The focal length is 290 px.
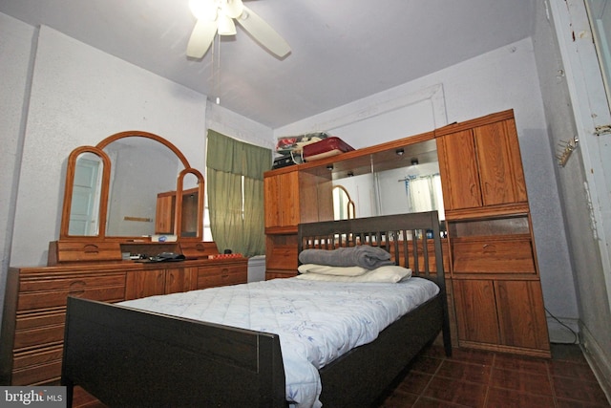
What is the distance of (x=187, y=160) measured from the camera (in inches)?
124

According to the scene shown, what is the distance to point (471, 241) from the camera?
2391 millimetres

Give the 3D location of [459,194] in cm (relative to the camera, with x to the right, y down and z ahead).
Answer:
(127, -8, 235)

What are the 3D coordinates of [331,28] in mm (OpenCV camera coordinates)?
(215, -1439, 2340)

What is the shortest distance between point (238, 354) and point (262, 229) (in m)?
3.09

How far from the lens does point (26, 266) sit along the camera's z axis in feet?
6.75

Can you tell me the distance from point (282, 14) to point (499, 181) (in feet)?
6.88

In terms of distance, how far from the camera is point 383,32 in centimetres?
241

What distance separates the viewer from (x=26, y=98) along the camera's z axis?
87.3 inches

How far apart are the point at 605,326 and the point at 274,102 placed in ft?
11.1

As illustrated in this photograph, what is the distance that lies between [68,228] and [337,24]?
2659 mm

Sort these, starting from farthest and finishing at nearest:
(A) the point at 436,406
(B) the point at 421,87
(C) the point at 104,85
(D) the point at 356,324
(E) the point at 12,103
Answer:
(B) the point at 421,87, (C) the point at 104,85, (E) the point at 12,103, (A) the point at 436,406, (D) the point at 356,324

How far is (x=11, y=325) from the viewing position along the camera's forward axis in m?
1.68

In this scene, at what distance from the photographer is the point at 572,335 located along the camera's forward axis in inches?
86.0

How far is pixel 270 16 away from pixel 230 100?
140 centimetres

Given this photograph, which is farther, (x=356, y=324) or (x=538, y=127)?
(x=538, y=127)

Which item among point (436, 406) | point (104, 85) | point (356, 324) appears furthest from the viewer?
point (104, 85)

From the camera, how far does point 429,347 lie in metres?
2.22

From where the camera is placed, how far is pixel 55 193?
88.4 inches

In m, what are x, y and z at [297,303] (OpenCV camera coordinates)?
(-0.04, 0.46, 1.34)

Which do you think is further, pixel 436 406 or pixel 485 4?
pixel 485 4

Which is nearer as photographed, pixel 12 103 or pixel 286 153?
pixel 12 103

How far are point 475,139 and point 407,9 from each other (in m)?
1.15
